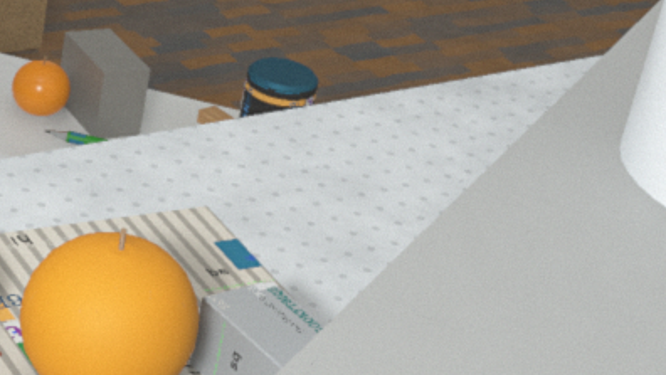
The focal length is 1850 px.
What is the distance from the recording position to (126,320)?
796mm

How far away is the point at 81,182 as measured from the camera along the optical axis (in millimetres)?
1015

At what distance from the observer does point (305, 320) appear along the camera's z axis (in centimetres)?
86.2

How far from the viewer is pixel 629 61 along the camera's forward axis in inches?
21.24

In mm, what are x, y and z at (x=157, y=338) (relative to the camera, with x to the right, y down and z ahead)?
(-77, 66, 802)

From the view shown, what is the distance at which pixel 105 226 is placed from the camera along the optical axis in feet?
3.20

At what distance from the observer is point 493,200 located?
447mm

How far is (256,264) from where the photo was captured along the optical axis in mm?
973

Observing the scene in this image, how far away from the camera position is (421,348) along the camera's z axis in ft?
1.26

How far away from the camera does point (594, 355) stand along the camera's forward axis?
0.39 meters
